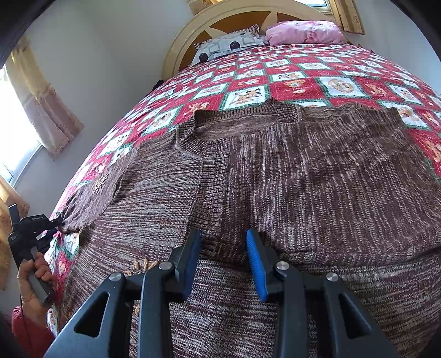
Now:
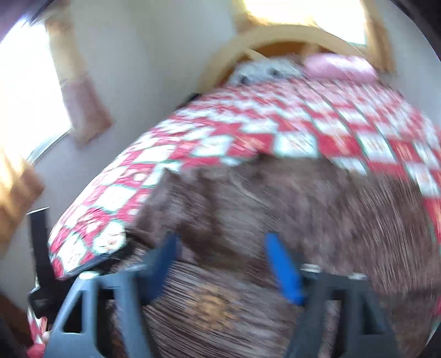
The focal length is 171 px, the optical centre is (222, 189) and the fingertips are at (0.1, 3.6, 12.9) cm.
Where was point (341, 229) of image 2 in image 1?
[300, 173]
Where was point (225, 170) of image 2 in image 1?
[167, 138]
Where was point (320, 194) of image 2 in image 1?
[267, 136]
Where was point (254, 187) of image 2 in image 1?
[190, 144]
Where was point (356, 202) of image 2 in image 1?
[318, 138]
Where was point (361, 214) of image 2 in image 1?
[328, 151]
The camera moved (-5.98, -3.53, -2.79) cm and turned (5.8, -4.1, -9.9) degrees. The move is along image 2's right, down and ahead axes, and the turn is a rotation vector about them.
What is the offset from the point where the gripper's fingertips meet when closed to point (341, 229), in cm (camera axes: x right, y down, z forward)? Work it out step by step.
Same point in image 1: (300, 173)
Lens distortion: too large to triangulate
Estimated depth ≈ 14.8 cm
Right of the camera ≈ 13.0 cm
Down from the camera ≈ 4.4 cm
Offset = (right, down, depth) - fingertips = (13.0, 4.4, 14.8) - (0.1, 3.6, 12.9) = (12.9, 0.8, 1.9) cm
Is that point where the fingertips would close? no
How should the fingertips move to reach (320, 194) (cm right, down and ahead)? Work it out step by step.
Same point in image 1: (267, 136)
Lens distortion: too large to triangulate
Estimated depth ≈ 19.3 cm
Right of the camera ≈ 12.6 cm
Down from the camera ≈ 0.7 cm
Offset = (right, down, depth) - fingertips = (12.6, 0.7, 19.3) - (0.1, 3.6, 12.9) = (12.5, -2.9, 6.4) cm
Is that point where the fingertips would close? no
